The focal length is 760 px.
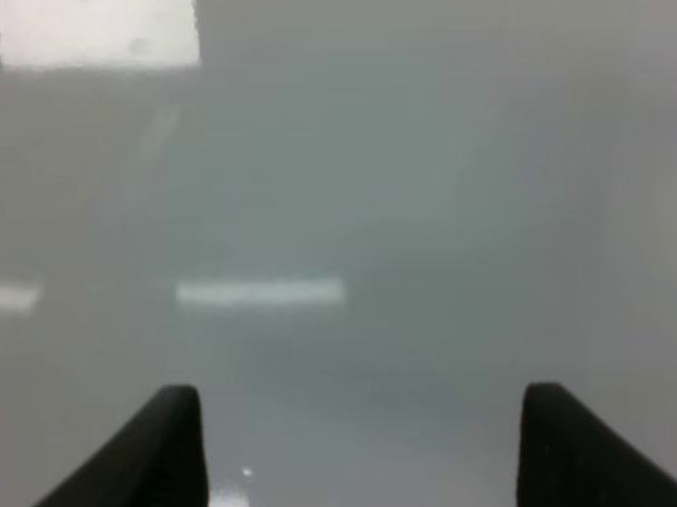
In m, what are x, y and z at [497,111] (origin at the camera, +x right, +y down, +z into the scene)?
(0.049, -0.044, 0.233)

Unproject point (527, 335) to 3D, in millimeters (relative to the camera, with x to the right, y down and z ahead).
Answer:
(59, 25, 238)

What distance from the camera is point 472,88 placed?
23.3cm

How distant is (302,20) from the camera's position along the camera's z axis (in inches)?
9.11

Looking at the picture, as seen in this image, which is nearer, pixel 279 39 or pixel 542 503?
pixel 542 503

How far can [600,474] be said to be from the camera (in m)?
0.109

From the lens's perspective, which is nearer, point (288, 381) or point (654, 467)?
point (654, 467)

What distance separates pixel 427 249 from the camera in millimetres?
237

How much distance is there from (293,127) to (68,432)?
0.468 ft

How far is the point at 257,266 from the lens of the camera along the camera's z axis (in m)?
0.237

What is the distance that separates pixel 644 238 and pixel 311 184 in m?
0.104

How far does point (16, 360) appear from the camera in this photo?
237 mm

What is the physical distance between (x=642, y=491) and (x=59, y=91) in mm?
200

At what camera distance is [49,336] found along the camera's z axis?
23.7 centimetres

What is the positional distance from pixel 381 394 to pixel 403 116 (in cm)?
8.7

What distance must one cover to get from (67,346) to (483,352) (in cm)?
13.0

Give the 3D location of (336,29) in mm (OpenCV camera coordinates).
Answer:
(-1, -68, 232)

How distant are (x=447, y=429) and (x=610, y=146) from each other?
0.101 metres

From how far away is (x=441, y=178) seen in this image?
0.236 metres

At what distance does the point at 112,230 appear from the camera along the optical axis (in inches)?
9.34

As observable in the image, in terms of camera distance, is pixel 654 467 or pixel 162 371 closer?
pixel 654 467
